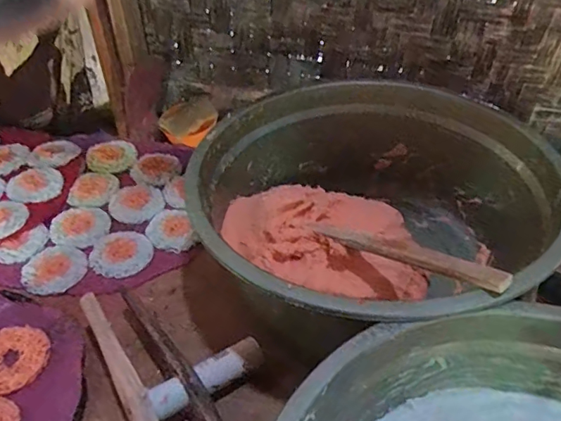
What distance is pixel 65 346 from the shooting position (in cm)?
57.5

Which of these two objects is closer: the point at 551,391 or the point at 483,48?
the point at 551,391

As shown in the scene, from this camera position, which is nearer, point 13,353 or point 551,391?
point 551,391

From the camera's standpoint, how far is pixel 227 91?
1.016m

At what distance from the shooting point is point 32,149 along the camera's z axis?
0.842 meters

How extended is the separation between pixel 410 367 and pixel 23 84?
33.40 inches

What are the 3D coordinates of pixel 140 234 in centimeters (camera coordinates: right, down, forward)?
(-19.9, 3.4, 72.0)

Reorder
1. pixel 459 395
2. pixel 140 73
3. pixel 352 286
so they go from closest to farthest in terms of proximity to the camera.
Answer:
pixel 459 395, pixel 352 286, pixel 140 73

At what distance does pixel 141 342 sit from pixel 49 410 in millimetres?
115

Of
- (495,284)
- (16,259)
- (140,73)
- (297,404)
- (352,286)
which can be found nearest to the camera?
(297,404)

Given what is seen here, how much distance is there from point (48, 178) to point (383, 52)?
1.988 ft

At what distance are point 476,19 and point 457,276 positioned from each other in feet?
1.909

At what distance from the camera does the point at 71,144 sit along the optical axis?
863 mm

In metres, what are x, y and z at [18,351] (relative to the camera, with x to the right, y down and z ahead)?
(-0.293, 0.158, 0.568)

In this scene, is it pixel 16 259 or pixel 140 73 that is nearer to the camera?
pixel 16 259

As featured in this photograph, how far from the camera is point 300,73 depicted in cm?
96.9

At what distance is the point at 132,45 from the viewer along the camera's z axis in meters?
0.927

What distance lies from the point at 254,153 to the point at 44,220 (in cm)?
32.1

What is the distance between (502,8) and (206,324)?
68.5 centimetres

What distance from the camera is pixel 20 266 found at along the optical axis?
0.678 meters

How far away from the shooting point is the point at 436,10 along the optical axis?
84.9cm

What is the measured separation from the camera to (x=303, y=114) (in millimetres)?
728

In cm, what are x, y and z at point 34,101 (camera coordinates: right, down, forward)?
(-48.0, -21.4, 99.2)
